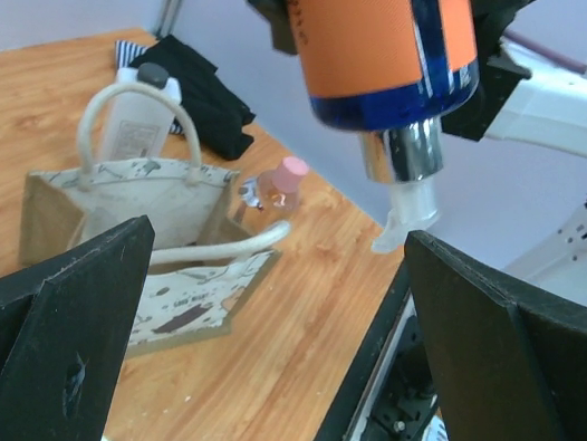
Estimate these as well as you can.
Q1. how much left or right till im lined up with the white bottle seen at (140,121)
[cm]
A1. Left: 17.8 cm

Q2. What is the forward (approach-axis) distance from the jaw tips to the white bottle seen at (140,121), in cm?
A2. 31.3 cm

